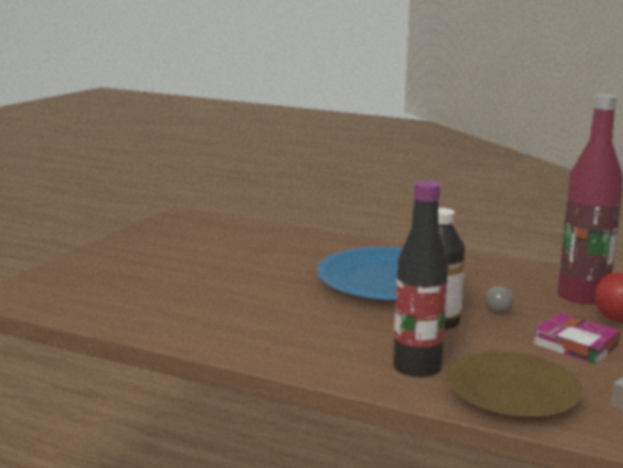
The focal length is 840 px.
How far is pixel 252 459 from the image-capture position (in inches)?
75.71

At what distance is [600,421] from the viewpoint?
90.4 cm

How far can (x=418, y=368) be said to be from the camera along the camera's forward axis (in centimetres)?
99.2

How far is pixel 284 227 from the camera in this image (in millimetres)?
1534

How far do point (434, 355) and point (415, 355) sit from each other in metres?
0.025

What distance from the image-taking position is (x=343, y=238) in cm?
148.0

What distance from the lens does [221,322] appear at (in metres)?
1.141

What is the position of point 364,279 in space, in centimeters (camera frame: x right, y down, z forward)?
(8.2, 7.0, 128.3)

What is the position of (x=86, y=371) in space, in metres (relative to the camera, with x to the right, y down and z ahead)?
(-0.611, 0.372, 2.320)

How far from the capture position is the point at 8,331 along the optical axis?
116.3 centimetres

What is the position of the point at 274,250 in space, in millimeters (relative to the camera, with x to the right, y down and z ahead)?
(-61, 28, 1416)

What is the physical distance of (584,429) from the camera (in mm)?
889

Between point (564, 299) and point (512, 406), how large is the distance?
34.9cm

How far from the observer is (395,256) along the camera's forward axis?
53.65 inches
